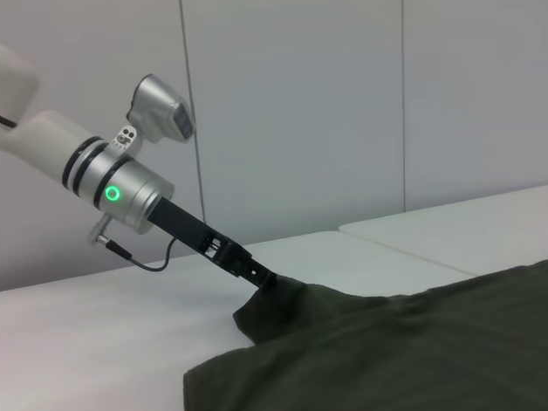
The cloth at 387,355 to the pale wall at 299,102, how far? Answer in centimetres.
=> ~55.0 centimetres
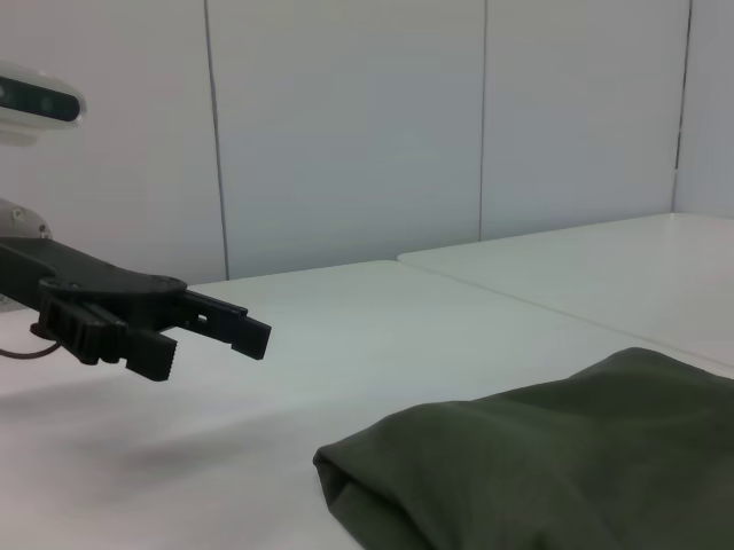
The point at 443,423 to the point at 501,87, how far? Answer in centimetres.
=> ~78.5 centimetres
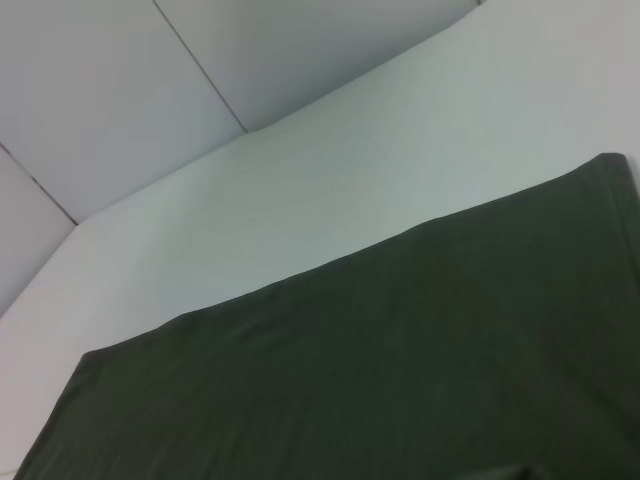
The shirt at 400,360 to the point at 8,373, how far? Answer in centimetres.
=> ~59.3 centimetres
